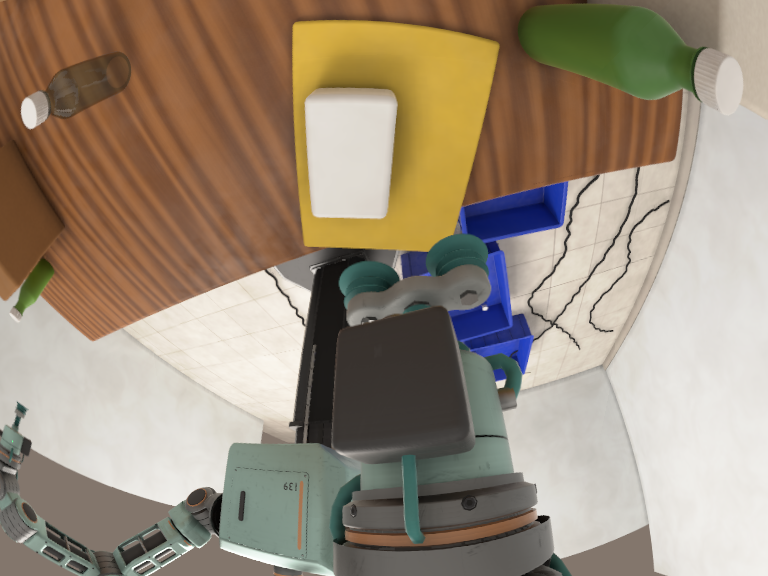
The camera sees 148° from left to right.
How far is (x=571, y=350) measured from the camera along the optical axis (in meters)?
2.42

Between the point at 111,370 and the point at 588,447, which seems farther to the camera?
the point at 588,447

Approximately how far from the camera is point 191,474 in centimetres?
216.5

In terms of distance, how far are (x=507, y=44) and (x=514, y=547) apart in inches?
14.13

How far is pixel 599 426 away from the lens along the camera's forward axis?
2.37m

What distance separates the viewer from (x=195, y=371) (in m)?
2.52

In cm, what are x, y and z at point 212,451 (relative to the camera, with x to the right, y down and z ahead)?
(-189.5, 180.7, 255.9)

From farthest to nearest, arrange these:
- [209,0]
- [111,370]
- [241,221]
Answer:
[111,370], [241,221], [209,0]

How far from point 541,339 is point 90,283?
8.804ft

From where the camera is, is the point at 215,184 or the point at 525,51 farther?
the point at 215,184

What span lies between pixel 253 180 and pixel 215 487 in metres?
3.52

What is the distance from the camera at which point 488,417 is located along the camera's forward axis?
0.263 feet

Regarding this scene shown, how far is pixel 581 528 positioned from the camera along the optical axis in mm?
1764

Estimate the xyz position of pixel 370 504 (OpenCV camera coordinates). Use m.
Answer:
(-0.004, 0.057, 0.064)

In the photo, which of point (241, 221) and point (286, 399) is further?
point (286, 399)

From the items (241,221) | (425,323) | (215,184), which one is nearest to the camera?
(425,323)

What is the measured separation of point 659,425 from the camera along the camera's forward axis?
1.58m

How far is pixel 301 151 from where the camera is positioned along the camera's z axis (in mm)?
290

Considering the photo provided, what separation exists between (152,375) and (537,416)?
4.01m

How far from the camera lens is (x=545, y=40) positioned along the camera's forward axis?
16.1cm

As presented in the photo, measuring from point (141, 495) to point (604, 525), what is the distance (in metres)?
4.34

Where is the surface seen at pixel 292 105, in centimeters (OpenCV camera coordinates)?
(-9.5, -19.0, 25.9)

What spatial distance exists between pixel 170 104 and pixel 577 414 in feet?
12.07
